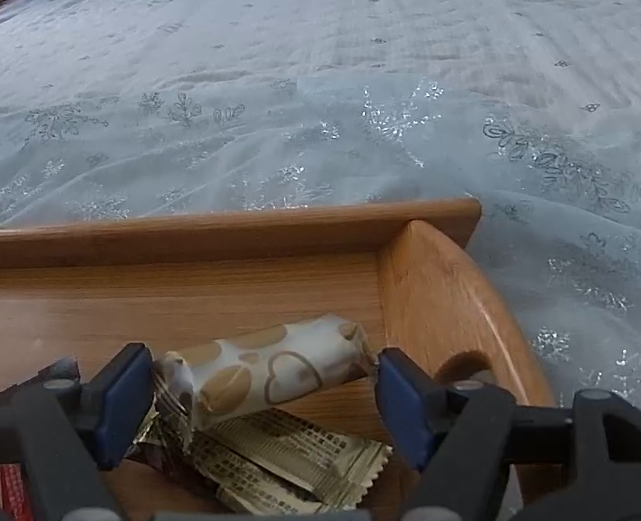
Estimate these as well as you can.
For the log: distance between the spot at 430,411 and the beige printed sachet at 310,459?
=> 5.3cm
What's the depth to the spot at 595,16?
=> 54.3cm
which of the spot at 430,411 and the spot at 331,320 does the camera see from farther away
=> the spot at 331,320
Which is nearer in depth, the beige printed sachet at 310,459 or the spot at 190,262?
=> the beige printed sachet at 310,459
How far off is the spot at 276,112 from whoever took this picture?
=> 33.7cm
How far off is the spot at 167,319 from whoever took this picture?
=> 20.7cm
Straight-line distance, the spot at 190,262 to the spot at 331,320?
=> 9.6cm
